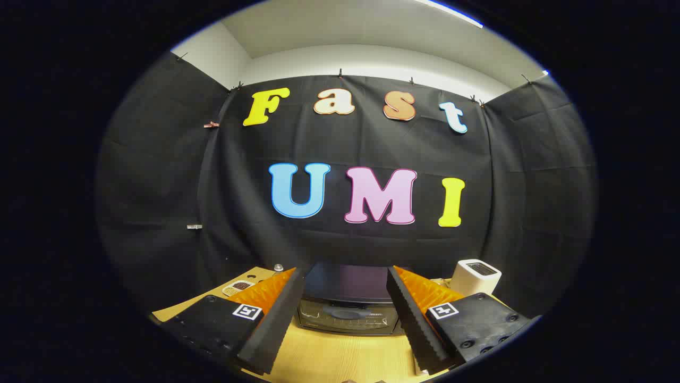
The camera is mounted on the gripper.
Input: Please tell me the depth of the white toaster-like appliance at [476, 276] as seen from the camera. (Unit: mm)
Output: 404
Input: Need to know the nearer one: the spot at pixel [286, 82] or the dark toaster oven at [346, 304].
Output: dark toaster oven at [346, 304]
Input: How far off is the spot at pixel [367, 307] from whoever took this picture? (Unit: mm)
Output: 306
Input: The spot at pixel [489, 228] — depth? (Unit: mm)
Output: 800
Input: Can you estimate how far the spot at pixel [286, 82] is from the dark toaster oven at [346, 304]? (Unit: mm)
Output: 1400
Input: I wonder if the spot at pixel [339, 283] is further away from the camera than the spot at pixel [244, 87]. Answer yes or no.
Output: No.
